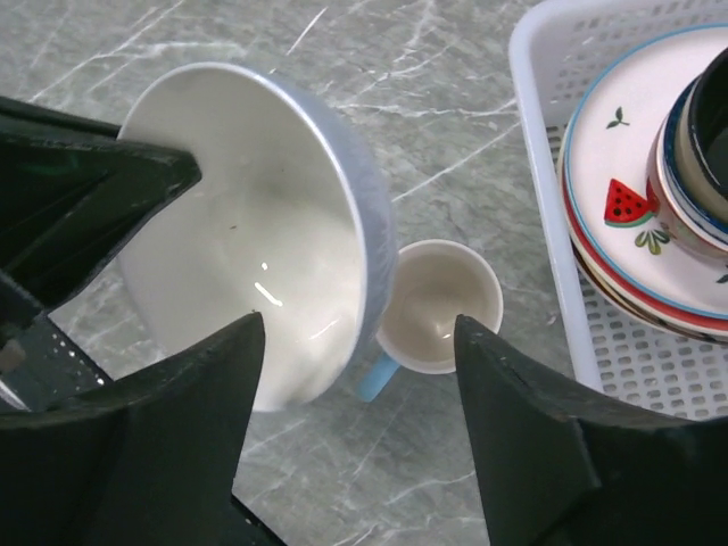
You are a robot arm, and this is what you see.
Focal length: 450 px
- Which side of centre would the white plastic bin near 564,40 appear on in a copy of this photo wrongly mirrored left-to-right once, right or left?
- left
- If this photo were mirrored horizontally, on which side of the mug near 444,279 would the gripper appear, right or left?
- right
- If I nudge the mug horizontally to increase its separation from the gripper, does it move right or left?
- right
